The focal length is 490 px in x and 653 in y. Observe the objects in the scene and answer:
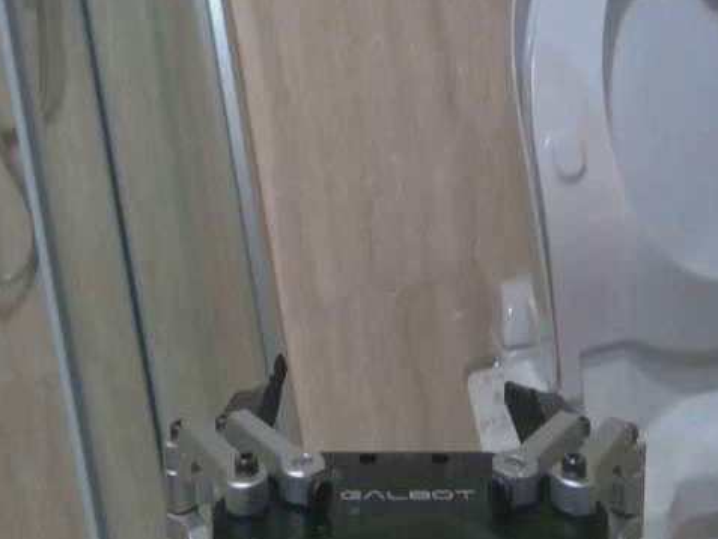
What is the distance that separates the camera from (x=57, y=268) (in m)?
0.42

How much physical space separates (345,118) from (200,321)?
371 mm

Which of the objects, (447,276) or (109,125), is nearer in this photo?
(109,125)

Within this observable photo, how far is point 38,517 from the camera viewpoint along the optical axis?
0.92 metres

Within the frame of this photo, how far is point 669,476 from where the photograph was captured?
49.8cm

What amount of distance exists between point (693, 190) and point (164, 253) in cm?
61.3

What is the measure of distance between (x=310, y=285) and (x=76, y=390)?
463mm

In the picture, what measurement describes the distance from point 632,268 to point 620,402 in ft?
0.35

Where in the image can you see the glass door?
(116, 176)

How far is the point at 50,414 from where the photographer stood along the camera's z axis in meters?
0.92

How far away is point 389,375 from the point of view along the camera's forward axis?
83.4 centimetres

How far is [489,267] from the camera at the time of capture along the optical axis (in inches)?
32.62

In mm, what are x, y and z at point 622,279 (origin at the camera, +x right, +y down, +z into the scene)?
(267, 7, 485)

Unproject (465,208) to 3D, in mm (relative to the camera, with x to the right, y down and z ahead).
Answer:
(182, -79, 831)

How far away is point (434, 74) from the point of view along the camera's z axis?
2.736 feet

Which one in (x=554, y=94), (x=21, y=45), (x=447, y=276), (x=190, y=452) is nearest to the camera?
(x=190, y=452)

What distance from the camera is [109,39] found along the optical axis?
0.52m

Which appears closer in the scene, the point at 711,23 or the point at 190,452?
the point at 190,452
